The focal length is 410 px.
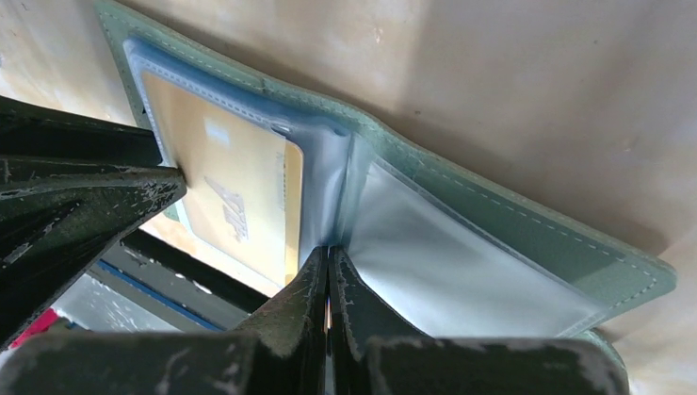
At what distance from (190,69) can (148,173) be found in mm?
39

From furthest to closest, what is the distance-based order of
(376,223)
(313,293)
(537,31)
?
(376,223)
(313,293)
(537,31)

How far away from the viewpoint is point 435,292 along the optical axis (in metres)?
0.129

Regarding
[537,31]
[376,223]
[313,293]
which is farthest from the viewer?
[376,223]

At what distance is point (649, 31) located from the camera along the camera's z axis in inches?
2.49

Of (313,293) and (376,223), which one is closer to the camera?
(313,293)

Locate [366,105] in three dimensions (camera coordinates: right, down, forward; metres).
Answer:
(0.004, -0.022, 0.098)

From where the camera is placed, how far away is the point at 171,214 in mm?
195

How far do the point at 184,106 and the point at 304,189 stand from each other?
0.142 feet

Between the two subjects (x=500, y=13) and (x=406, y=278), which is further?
(x=406, y=278)

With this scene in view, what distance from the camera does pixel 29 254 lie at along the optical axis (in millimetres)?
110

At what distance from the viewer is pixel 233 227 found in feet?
0.514

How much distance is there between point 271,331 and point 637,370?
0.376 feet

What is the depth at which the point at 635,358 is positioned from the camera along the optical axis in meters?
0.119

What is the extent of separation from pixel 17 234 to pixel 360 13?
103 mm

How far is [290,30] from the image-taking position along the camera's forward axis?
93mm

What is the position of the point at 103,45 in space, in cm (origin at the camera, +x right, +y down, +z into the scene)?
(-8.0, -4.9, 12.9)

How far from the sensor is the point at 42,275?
0.118 m

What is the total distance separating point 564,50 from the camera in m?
0.071

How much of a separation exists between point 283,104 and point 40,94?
0.455ft

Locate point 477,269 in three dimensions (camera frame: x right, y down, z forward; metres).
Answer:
(0.036, 0.020, 0.114)

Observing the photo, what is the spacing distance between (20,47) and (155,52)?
0.283 ft

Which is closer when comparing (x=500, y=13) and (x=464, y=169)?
(x=500, y=13)
